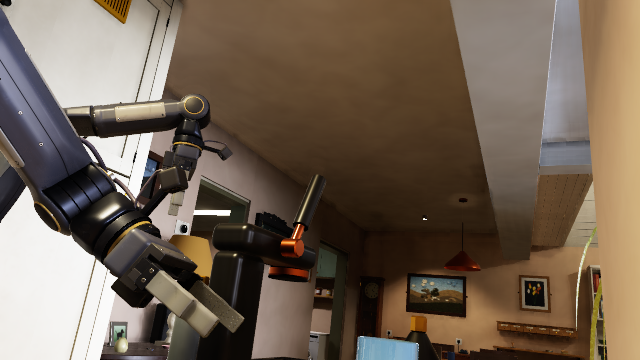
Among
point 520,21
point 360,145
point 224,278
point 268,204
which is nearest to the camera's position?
point 224,278

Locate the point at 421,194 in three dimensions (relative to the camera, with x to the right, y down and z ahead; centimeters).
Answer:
(120.4, 17.2, 527.2)

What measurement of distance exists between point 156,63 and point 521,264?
6032 mm

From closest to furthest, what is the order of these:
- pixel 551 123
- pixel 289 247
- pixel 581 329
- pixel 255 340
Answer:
1. pixel 289 247
2. pixel 551 123
3. pixel 255 340
4. pixel 581 329

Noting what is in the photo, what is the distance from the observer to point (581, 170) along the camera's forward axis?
300.4 centimetres

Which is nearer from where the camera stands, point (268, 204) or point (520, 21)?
point (520, 21)

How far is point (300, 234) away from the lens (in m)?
0.675

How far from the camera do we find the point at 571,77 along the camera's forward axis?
89.55 inches

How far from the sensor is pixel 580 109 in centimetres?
257.0

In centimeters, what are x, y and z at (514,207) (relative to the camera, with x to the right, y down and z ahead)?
(175.4, 24.8, 400.6)

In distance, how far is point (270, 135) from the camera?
402.0 cm

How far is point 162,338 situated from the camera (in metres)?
3.054

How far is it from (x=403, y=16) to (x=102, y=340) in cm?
207.9

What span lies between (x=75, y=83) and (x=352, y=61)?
5.096 ft

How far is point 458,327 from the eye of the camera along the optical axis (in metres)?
6.607

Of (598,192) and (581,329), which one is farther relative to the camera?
(581,329)

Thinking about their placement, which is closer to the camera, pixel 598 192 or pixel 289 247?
pixel 289 247

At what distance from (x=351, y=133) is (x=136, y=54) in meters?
2.039

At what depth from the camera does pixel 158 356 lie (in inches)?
94.87

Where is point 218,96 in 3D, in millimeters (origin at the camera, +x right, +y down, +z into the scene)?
(-774, -637, 3388)

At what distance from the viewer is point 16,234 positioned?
1582 mm

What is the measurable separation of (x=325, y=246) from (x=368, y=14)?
435.0cm

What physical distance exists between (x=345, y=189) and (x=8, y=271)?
410.6 centimetres
